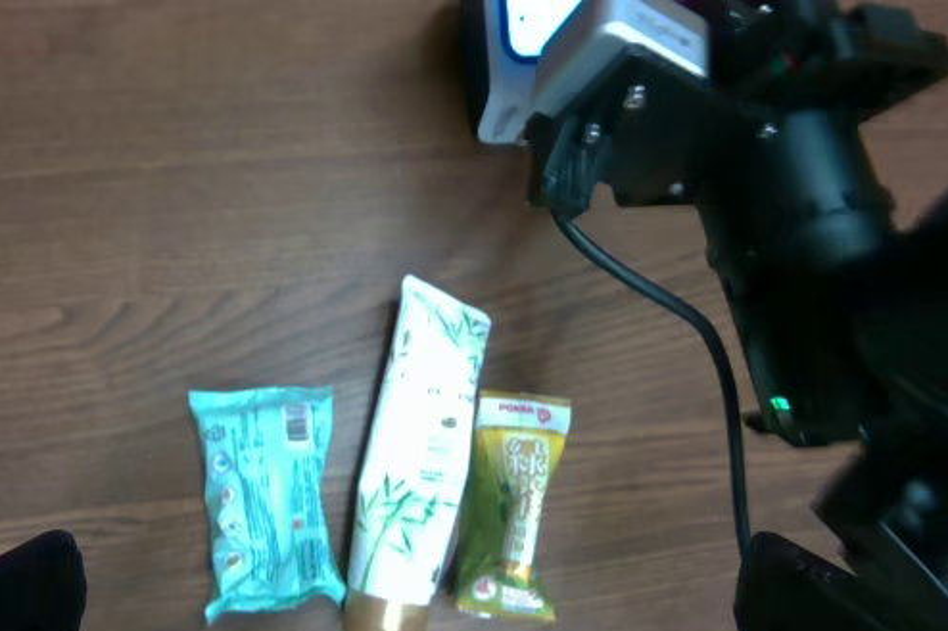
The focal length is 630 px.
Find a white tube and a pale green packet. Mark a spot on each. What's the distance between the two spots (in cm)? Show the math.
White tube: at (417, 459), depth ≈ 36.6 cm
Pale green packet: at (263, 424), depth ≈ 36.7 cm
Offset across the image ≈ 9.2 cm
Depth offset = 36.7 − 36.6 = 0.1 cm
Total distance = √(offset across the image² + depth offset²) = √(9.2² + 0.1²) = 9.2 cm
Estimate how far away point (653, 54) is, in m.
0.20
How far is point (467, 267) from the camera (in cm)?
43.1
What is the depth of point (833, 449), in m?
0.45
